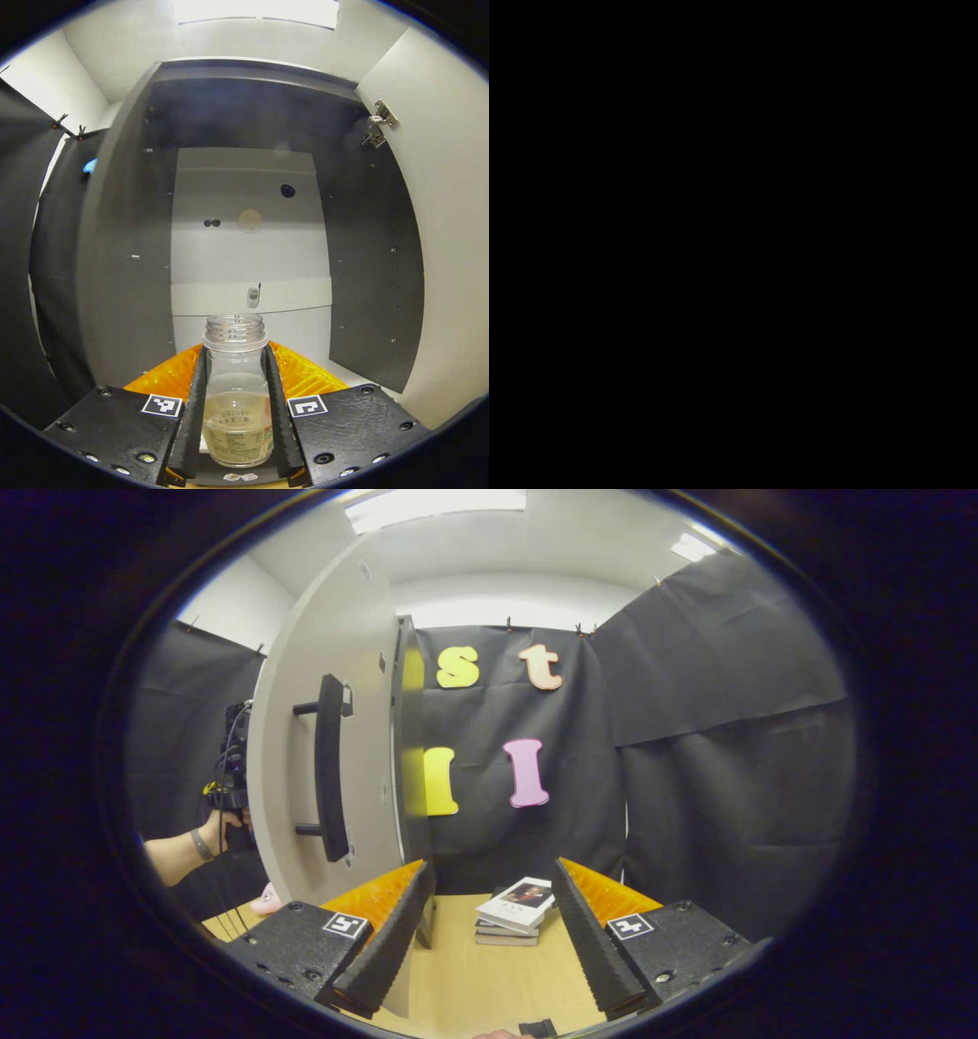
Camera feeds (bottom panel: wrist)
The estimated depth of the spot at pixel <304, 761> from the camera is 144 millimeters.
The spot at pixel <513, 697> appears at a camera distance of 985 millimeters.
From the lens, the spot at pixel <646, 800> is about 786 millimeters away.
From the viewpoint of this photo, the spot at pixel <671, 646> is 554 millimeters away.
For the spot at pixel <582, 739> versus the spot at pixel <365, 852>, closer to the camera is the spot at pixel <365, 852>.
